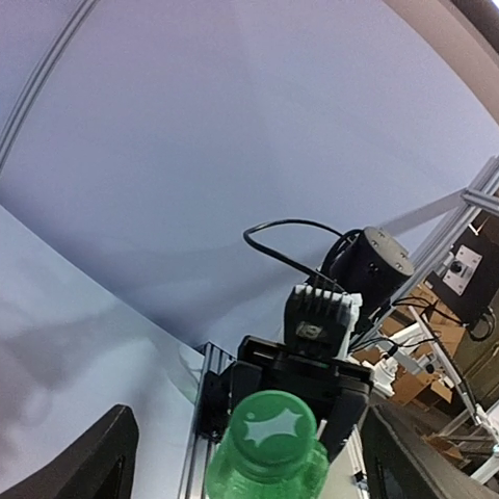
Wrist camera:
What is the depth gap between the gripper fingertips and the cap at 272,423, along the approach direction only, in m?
0.009 m
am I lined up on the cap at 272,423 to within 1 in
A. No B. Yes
B.
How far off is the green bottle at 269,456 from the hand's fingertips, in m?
0.016 m
